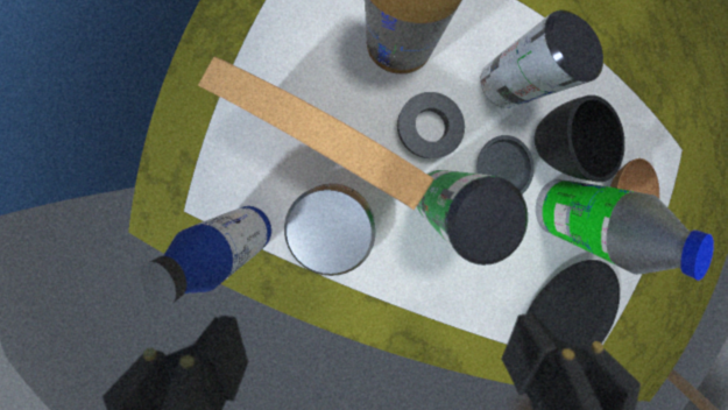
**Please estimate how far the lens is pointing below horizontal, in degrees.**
82 degrees

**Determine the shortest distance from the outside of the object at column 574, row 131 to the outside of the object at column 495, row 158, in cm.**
1 centimeter

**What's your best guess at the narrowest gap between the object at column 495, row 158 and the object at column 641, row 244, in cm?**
2 centimeters

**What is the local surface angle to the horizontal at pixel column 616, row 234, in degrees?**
90 degrees

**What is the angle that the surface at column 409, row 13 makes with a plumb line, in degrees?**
0 degrees

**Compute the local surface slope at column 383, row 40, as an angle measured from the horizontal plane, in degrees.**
90 degrees

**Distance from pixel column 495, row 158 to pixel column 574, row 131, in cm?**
11 centimeters

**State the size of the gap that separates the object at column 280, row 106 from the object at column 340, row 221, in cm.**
2 centimeters

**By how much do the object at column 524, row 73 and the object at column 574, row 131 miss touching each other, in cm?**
2 centimeters

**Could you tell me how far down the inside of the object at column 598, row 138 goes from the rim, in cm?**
7 centimeters

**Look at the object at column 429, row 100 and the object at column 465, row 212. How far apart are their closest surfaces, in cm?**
1 centimeter

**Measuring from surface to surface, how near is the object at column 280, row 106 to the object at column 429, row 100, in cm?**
2 centimeters

